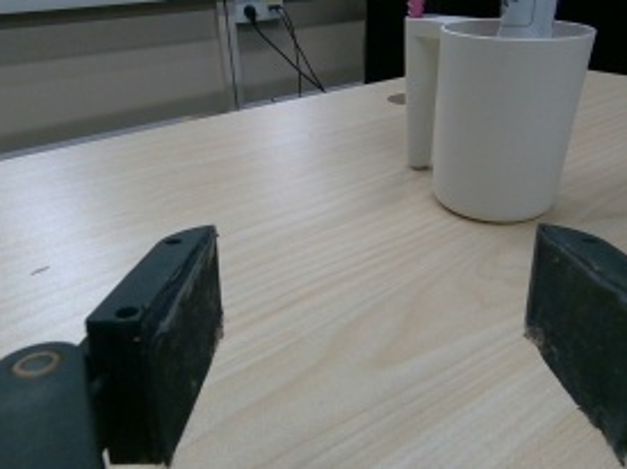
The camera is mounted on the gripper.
1. Identify the one closer to the camera: the surface at column 532, row 194 or the surface at column 206, row 392.
surface at column 206, row 392
2. Need to know the nearer one: the surface at column 593, row 456 or the surface at column 42, row 199.
surface at column 593, row 456
3. Check whether the distance from the camera to the surface at column 99, row 135 is below 220 centimetres. Return a boolean.
True
4. Is it the surface at column 345, row 413 or the surface at column 416, row 83 that's farther from the camera?
surface at column 416, row 83
5. What is the direct line distance between the surface at column 99, row 135 and the surface at column 42, row 199? Use cm. Number only.
140.1
